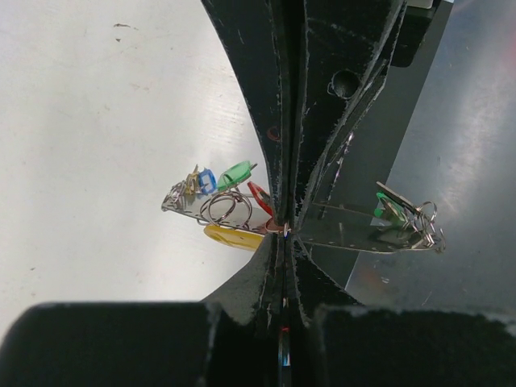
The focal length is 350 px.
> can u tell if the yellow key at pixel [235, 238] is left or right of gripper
Left.
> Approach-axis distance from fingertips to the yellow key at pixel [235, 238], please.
Approx. 0.022 m.
